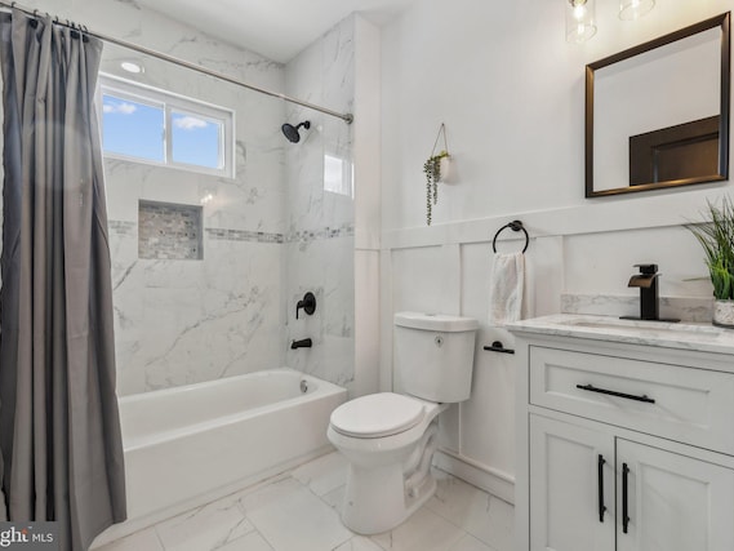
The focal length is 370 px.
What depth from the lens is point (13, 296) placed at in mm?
1391

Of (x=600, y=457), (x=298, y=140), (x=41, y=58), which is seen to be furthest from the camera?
(x=298, y=140)

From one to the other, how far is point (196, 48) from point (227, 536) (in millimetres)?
2821

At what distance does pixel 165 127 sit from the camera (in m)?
2.49

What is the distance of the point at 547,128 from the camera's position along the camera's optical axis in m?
1.61

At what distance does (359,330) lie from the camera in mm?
2350

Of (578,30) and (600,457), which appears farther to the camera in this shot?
(578,30)

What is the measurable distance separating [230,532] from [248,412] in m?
0.54

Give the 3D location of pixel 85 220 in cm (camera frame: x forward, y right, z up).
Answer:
(149, -109, 22)

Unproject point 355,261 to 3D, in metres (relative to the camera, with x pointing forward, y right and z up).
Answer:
(2.32, -0.07, 0.09)

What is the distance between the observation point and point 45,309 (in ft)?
4.70

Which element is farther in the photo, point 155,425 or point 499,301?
point 155,425

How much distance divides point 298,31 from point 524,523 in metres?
2.96

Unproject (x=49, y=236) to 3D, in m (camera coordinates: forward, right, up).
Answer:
(1.44, -1.18, 0.14)

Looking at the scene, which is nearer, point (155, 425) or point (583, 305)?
point (583, 305)

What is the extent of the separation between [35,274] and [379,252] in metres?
1.65

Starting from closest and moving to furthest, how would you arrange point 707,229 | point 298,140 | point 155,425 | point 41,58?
1. point 707,229
2. point 41,58
3. point 155,425
4. point 298,140

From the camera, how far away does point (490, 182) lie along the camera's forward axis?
5.96 ft

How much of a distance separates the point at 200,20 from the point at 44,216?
1735 mm

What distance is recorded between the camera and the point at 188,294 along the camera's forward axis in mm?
2493

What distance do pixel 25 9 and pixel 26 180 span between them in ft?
2.08

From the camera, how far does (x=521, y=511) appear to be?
3.95ft

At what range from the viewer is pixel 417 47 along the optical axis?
2.17 meters
